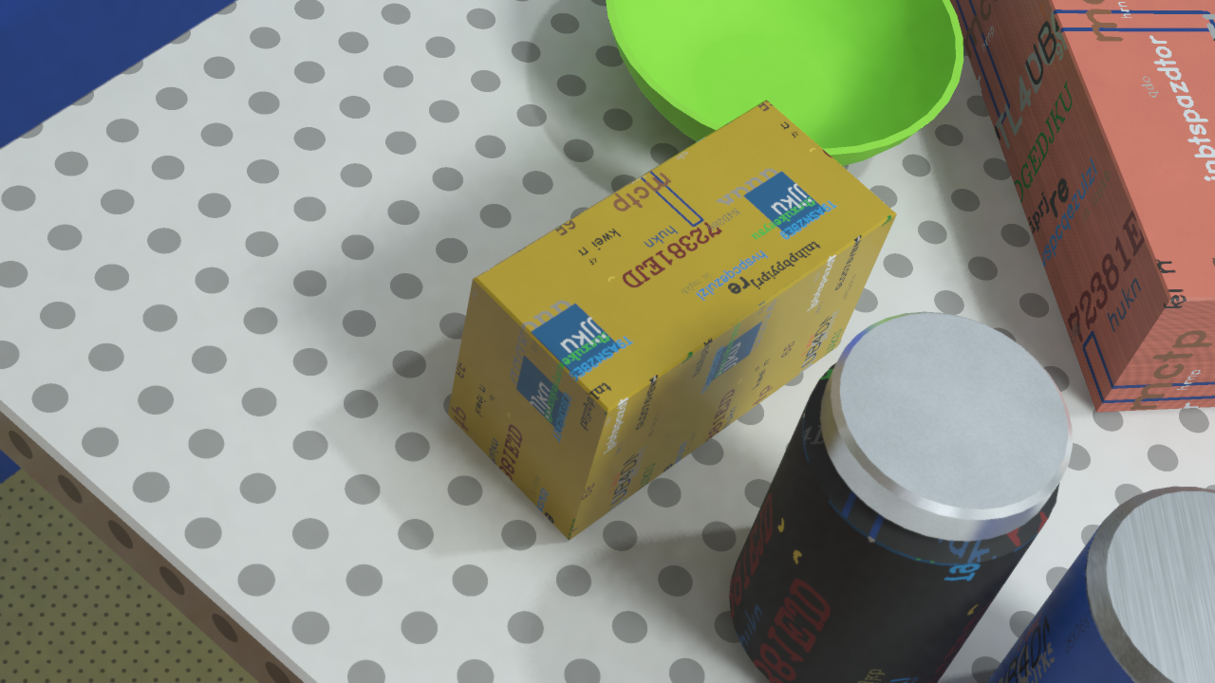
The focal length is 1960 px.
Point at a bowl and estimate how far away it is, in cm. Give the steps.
Location: (795, 64)
Edges: (636, 83), (958, 83)
Apparent size = 958 - 636 = 322 px
Physical size: about 12.1 cm
Depth = focal length * physical size / apparent size = 1960 * 12.1 / 322 = 73.7 cm
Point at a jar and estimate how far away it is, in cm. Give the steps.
Location: (900, 504)
Edges: (782, 461), (1017, 565)
Apparent size = sqrt((1017 - 782)^2 + (565 - 461)^2) = 257 px
Physical size: about 7.1 cm
Depth = focal length * physical size / apparent size = 1960 * 7.1 / 257 = 54.1 cm
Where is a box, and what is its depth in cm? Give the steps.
Location: (663, 314)
Edges: (475, 442), (849, 172)
Apparent size = sqrt((849 - 475)^2 + (442 - 172)^2) = 461 px
Physical size: about 15.0 cm
Depth = focal length * physical size / apparent size = 1960 * 15.0 / 461 = 63.8 cm
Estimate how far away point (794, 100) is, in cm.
75.2
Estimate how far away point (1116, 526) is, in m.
0.528
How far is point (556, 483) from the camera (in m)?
0.610
